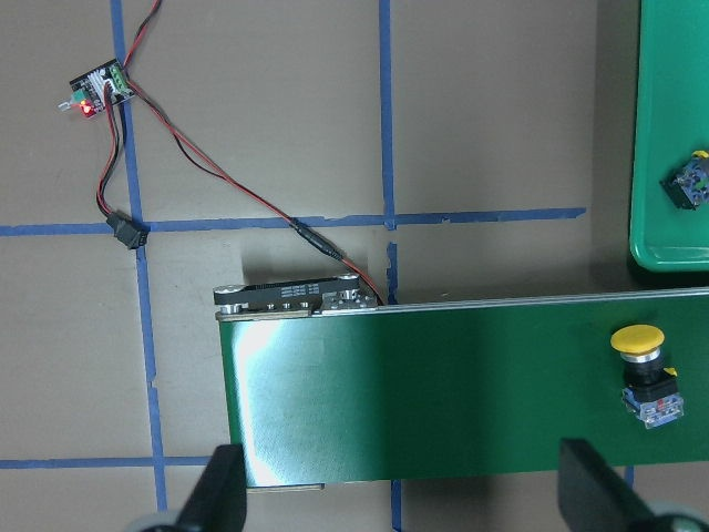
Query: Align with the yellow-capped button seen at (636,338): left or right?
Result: right
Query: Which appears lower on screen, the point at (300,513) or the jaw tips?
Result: the point at (300,513)
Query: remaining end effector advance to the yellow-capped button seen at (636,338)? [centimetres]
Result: 25.8
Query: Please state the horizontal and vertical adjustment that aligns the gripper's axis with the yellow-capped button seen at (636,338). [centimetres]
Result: right by 21.3; down by 2.9
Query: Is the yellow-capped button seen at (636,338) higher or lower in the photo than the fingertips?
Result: higher
